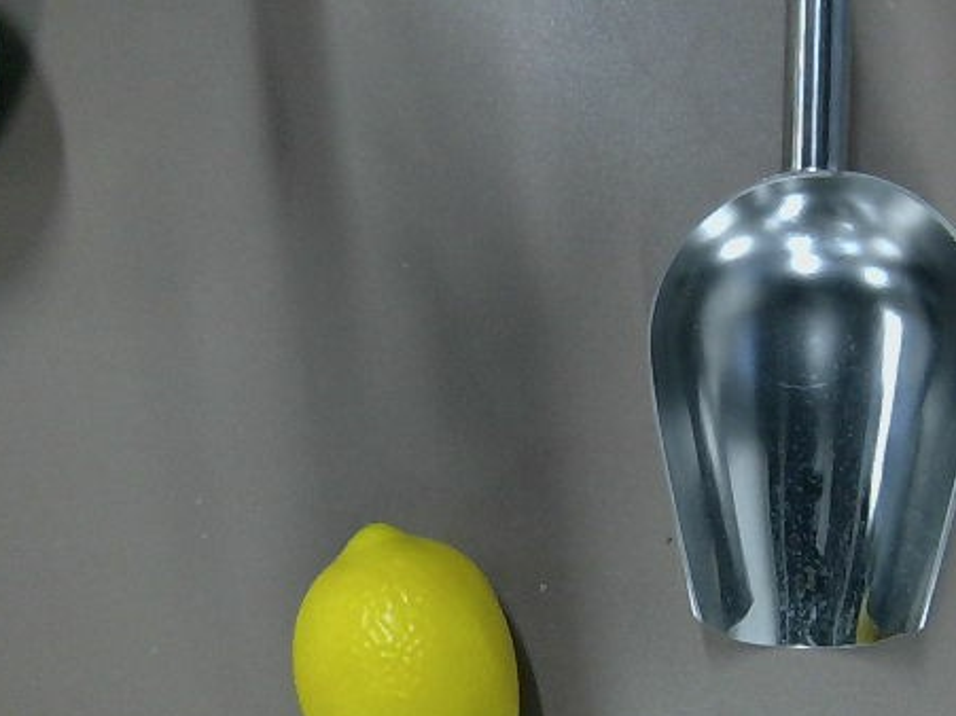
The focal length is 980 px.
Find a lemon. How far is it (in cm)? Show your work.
Location: (403, 674)
Endpoints: (293, 641), (519, 713)
Apparent size = sqrt((519 - 293)^2 + (713 - 641)^2) = 237 px
Actual size ≈ 7.0 cm
Distance = focal length * actual size / apparent size = 980 * 7.0 / 237 = 28.9 cm
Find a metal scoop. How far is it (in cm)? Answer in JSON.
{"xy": [819, 416], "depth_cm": 28.9}
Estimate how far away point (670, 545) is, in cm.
32.9
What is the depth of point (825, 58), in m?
0.28
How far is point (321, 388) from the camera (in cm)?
34.2
